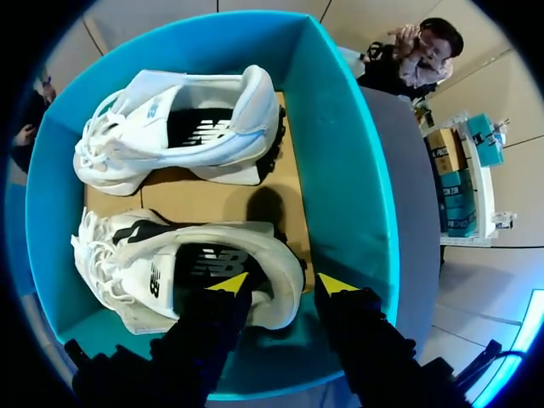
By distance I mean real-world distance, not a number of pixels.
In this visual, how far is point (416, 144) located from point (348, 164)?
31.2cm

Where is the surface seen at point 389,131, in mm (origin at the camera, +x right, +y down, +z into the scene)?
(198, -145, 270)

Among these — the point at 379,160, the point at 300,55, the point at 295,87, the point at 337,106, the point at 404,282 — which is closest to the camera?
the point at 379,160

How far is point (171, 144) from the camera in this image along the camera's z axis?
0.153 m

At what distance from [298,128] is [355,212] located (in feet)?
0.415

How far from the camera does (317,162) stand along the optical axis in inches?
6.40

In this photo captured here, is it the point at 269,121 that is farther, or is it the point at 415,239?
the point at 415,239

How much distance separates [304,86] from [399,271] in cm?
18.1

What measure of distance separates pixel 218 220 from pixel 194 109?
131 millimetres

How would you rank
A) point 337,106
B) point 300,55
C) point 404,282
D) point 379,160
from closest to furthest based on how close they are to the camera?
point 379,160 → point 337,106 → point 300,55 → point 404,282

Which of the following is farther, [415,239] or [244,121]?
[415,239]

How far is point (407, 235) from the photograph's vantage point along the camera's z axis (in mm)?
258

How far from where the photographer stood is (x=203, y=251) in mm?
152

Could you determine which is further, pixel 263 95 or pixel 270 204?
pixel 270 204

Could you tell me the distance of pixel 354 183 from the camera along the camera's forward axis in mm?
112

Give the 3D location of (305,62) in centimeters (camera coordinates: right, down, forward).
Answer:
(2.1, -14.4, 13.1)

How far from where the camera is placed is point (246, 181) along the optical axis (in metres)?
0.194

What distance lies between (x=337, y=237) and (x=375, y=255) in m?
0.050

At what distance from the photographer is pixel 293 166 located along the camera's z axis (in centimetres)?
22.0

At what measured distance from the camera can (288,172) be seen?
8.59 inches

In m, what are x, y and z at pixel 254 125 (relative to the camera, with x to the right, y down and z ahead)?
(-0.020, -0.056, 0.109)

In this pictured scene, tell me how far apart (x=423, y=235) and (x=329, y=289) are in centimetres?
30.3

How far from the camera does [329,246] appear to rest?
0.166 meters
